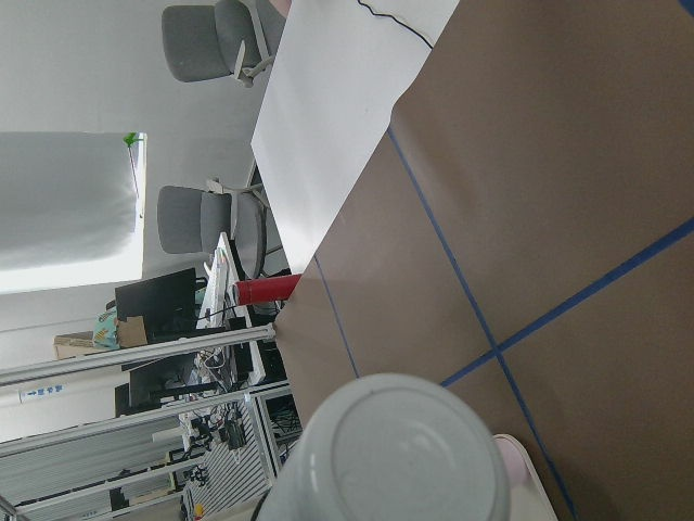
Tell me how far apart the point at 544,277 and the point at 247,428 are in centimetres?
163.0

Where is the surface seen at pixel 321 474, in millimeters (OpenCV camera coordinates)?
(-9, 73, 168)

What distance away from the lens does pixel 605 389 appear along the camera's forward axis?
0.529m

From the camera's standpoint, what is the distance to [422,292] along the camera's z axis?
0.797m

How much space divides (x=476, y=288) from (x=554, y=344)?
0.449 ft

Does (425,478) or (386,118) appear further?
(386,118)

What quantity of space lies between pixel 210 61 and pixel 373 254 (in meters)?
1.829

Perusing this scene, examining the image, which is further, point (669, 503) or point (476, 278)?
point (476, 278)

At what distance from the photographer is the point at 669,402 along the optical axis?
1.544 ft

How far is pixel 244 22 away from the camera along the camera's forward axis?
2.351 m

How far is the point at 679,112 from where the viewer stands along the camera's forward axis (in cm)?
43.6

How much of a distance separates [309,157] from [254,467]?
1.235 meters

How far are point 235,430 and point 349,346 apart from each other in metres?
1.192

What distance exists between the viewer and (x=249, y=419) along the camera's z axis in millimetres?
1914

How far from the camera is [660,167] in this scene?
455 millimetres

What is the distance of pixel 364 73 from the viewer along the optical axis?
3.507 feet

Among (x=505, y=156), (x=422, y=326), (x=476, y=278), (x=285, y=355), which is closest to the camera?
(x=505, y=156)

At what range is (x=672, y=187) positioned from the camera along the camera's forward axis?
447 millimetres

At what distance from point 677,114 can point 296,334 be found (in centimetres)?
100.9

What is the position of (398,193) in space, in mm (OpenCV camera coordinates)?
(82, -107, 824)

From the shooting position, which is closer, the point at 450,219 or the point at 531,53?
the point at 531,53

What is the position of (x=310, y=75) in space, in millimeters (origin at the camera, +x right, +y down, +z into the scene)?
(-98, -475, 1298)

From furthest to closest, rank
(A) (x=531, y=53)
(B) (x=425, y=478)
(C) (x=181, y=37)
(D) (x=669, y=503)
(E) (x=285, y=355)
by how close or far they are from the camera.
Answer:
1. (C) (x=181, y=37)
2. (E) (x=285, y=355)
3. (A) (x=531, y=53)
4. (D) (x=669, y=503)
5. (B) (x=425, y=478)
